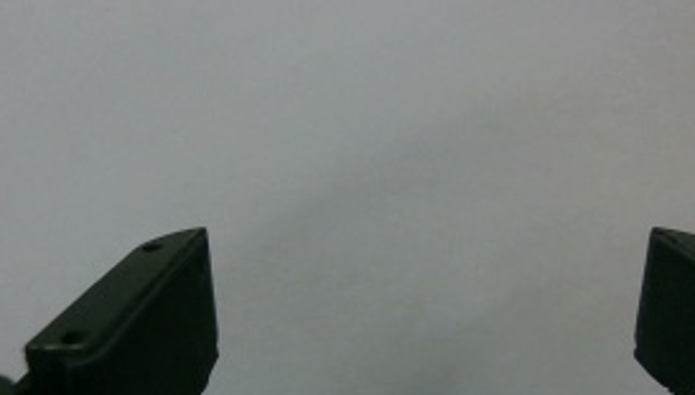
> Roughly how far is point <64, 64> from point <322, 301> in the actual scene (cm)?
About 15.2cm.
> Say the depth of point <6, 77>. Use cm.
About 23.3cm.
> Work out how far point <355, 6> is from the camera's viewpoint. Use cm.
About 22.4cm.
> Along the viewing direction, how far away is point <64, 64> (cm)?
About 23.2cm.
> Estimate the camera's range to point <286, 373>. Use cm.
About 15.7cm.
